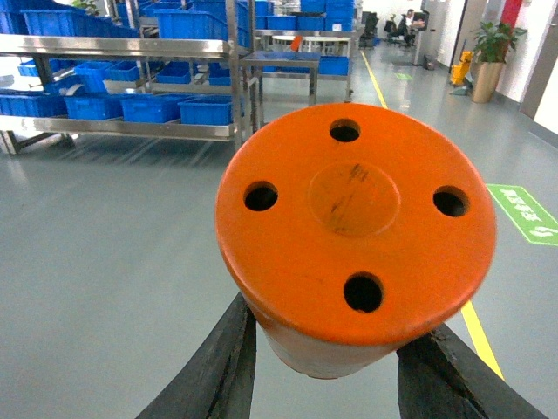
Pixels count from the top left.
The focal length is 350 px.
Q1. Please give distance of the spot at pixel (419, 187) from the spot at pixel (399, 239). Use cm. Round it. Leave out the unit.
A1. 1

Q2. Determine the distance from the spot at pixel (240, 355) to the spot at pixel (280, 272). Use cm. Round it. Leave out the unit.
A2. 2

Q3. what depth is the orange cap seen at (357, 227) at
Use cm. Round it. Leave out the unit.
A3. 7

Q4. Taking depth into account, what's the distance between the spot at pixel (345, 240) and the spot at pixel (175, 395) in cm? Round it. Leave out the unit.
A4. 4

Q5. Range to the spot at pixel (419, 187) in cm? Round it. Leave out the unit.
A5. 7

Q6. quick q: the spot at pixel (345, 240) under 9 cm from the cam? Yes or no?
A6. yes

